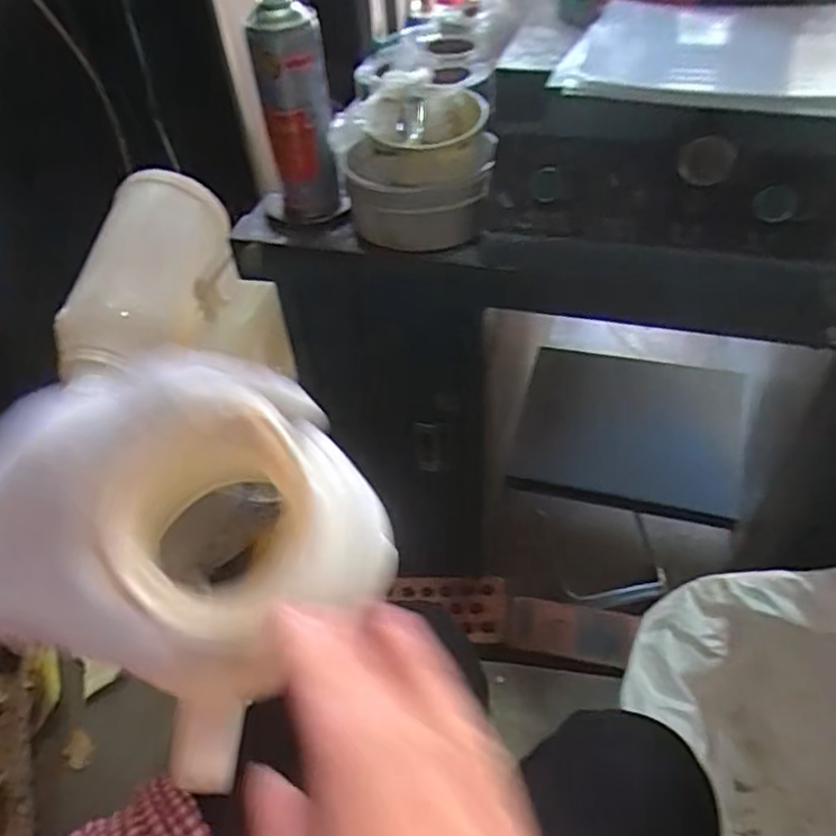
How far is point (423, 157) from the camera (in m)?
0.606
